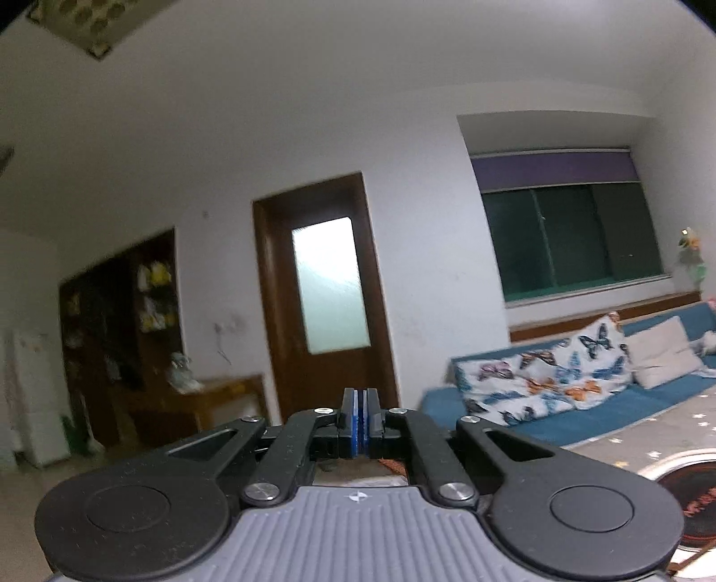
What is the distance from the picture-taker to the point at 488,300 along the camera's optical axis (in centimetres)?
205.1

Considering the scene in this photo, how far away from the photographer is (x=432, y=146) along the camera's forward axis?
2.13 m

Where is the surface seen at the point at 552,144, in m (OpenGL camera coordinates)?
(1.832, 1.597, -2.458)

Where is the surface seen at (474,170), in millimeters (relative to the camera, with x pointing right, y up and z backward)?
(1042, 1295, -2687)

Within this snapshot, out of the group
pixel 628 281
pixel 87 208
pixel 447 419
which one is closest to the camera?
pixel 447 419

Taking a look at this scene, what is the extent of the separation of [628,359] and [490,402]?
99.4cm

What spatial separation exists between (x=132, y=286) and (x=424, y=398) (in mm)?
3053

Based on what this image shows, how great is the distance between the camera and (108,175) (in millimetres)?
2255

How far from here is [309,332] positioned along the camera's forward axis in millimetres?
2586

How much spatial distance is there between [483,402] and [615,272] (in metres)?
2.09

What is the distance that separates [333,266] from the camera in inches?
100.54

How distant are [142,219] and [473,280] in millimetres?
2999

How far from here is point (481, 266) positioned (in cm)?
206.4

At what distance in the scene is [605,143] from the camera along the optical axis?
7.659ft

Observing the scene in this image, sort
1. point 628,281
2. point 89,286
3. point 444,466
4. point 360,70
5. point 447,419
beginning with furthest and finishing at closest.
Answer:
point 89,286 → point 628,281 → point 360,70 → point 447,419 → point 444,466

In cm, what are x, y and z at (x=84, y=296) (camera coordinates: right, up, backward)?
(-322.4, 20.0, -289.3)

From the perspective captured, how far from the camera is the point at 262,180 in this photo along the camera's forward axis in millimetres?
2380

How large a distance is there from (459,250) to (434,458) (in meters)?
2.17

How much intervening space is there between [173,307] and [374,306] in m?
1.85

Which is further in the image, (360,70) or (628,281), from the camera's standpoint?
(628,281)

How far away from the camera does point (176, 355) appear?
7.140ft

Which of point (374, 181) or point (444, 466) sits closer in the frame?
point (444, 466)
